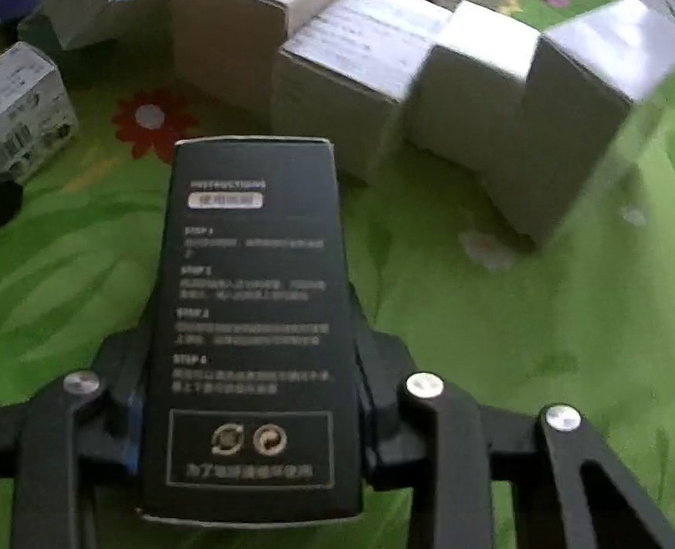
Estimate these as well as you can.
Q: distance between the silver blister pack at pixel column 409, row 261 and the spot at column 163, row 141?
I'd need a view that shows the silver blister pack, and this one doesn't.
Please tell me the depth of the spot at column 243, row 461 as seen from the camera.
The camera is 7.7 centimeters from the spot at column 243, row 461.
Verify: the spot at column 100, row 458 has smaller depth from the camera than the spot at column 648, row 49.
yes
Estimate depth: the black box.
About 8.8 centimeters from the camera.
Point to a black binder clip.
I don't see the black binder clip anywhere in the frame.
